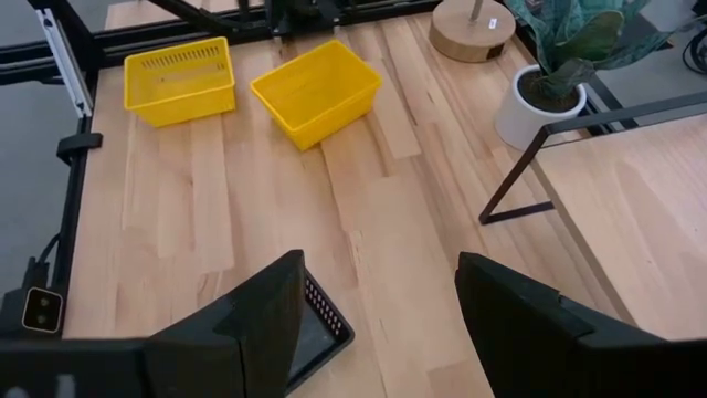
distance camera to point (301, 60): 53.1 centimetres
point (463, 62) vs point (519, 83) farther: Point (463, 62)
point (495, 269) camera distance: 8.9 centimetres
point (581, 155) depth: 32.5 centimetres
